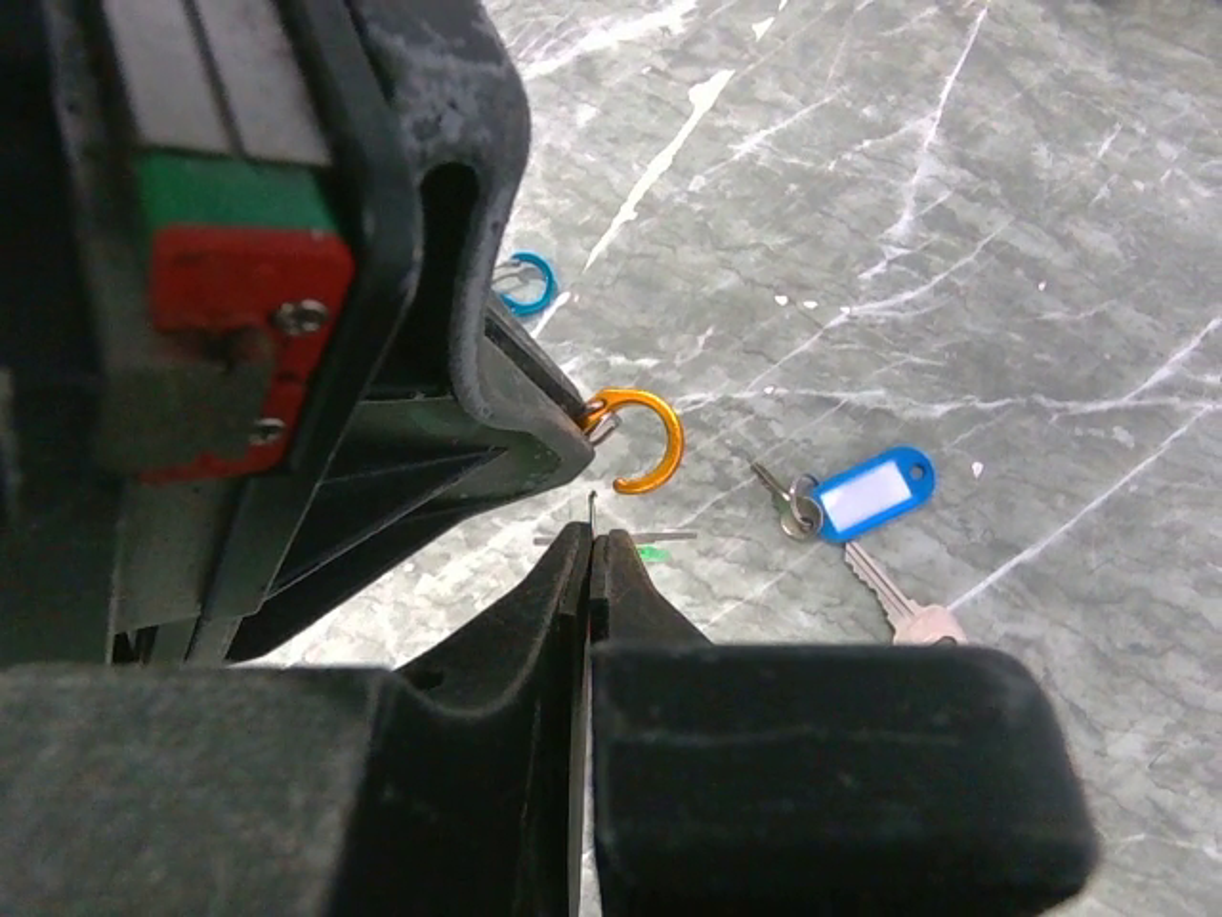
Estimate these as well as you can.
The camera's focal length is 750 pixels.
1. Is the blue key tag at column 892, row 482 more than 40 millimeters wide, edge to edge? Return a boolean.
false
